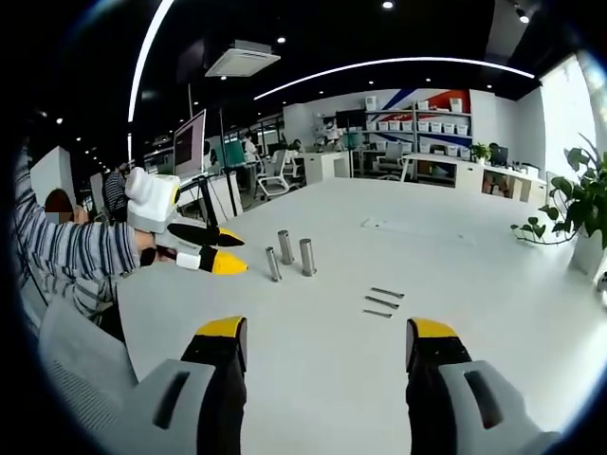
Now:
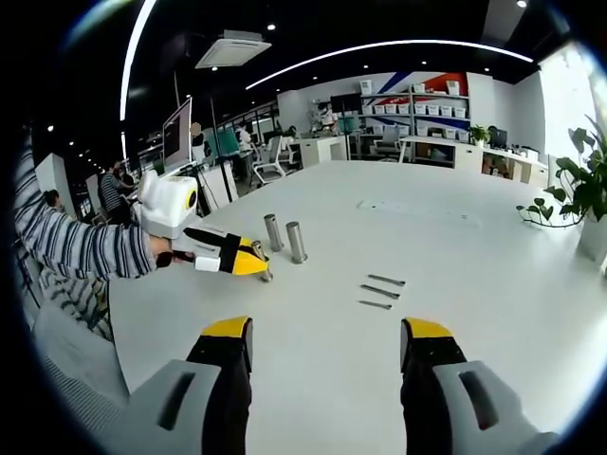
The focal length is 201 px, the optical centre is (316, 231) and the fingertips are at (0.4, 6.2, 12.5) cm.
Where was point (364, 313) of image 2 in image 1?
[367, 322]
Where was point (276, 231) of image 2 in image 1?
[288, 246]
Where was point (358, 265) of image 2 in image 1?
[361, 279]
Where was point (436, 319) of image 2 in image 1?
[441, 321]
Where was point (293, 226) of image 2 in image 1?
[306, 242]
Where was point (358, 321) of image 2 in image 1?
[361, 330]
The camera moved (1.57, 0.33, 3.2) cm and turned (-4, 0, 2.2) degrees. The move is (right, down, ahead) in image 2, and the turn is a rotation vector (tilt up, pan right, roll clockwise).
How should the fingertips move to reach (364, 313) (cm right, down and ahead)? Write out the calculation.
In image 1: (367, 322)
Lens distortion: too large to triangulate
Estimated depth ≈ 21.3 cm
Right of the camera ≈ 5.6 cm
Down from the camera ≈ 9.4 cm
Offset = (right, down, depth) − fingertips = (5.6, 9.4, 21.3) − (0.4, 6.2, 12.5) = (5.2, 3.2, 8.8) cm
Would the fingertips close on that exact spot? no
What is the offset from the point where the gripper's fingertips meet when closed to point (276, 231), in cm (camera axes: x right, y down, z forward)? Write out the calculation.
In image 1: (288, 246)
Lens distortion: too large to triangulate
Estimated depth ≈ 34.1 cm
Right of the camera = (x − centre x) × depth ÷ focal length = (276 − 316) × 34.1 ÷ 201 = -6.8 cm
Down from the camera = (y − centre y) × depth ÷ focal length = (231 − 231) × 34.1 ÷ 201 = 0.0 cm
Offset = (right, down, depth) − fingertips = (-6.8, 0.0, 34.1) − (0.4, 6.2, 12.5) = (-7.2, -6.2, 21.6) cm
Would the fingertips close on that exact spot? no
